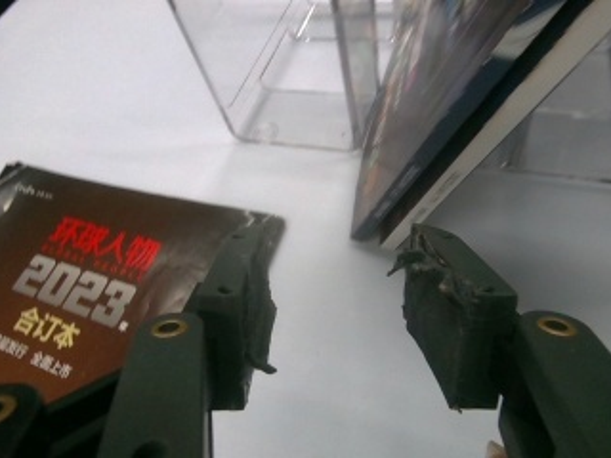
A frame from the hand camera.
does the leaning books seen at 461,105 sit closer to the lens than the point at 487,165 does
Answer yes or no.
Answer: yes
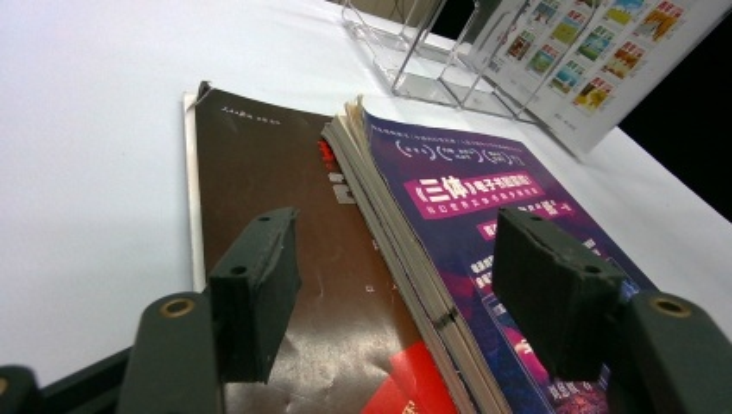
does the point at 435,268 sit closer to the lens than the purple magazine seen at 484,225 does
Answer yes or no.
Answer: yes
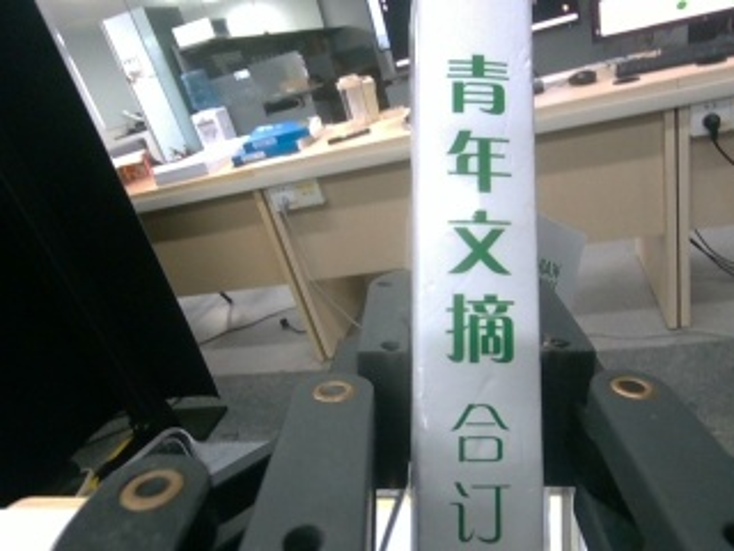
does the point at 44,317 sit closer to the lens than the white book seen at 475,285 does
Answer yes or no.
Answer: no
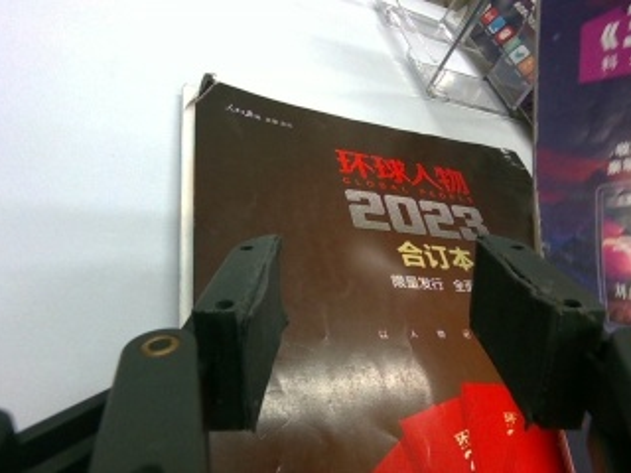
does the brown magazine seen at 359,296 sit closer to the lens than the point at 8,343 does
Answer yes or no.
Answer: no
